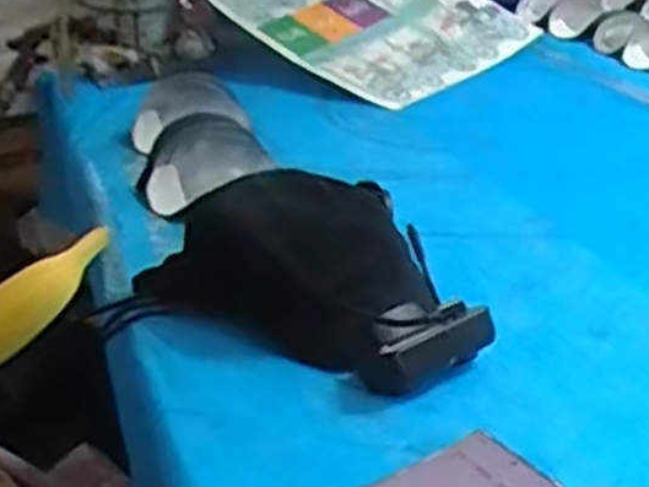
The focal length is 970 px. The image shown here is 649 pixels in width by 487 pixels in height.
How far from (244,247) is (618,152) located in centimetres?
52.4

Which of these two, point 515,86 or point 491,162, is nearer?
point 491,162

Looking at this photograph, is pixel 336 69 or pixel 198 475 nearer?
pixel 198 475

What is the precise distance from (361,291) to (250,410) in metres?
0.123

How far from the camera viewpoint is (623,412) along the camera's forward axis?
0.654 meters

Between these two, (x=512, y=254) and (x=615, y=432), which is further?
(x=512, y=254)

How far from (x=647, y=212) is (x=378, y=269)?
0.373 metres

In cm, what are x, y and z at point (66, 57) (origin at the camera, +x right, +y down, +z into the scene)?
(-40.9, -29.6, 153.7)

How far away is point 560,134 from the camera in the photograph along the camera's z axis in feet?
3.931

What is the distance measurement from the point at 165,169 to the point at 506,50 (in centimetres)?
66.1

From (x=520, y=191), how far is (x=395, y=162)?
0.177m

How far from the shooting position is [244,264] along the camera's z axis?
0.807m

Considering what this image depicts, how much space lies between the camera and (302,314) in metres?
0.734

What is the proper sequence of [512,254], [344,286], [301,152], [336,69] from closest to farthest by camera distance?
[344,286], [512,254], [301,152], [336,69]

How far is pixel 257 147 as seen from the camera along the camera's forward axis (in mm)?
1081

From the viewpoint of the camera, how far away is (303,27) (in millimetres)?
1444

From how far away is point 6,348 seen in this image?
23.45 inches

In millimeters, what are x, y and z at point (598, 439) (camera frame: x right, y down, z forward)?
(177, 127, 627)

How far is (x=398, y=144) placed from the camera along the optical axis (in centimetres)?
121.0

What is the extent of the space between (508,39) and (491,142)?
0.375m

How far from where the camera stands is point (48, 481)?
893 millimetres

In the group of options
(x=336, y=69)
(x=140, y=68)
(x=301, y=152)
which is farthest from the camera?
(x=140, y=68)

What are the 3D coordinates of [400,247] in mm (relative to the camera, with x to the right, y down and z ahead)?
(58, 3, 739)
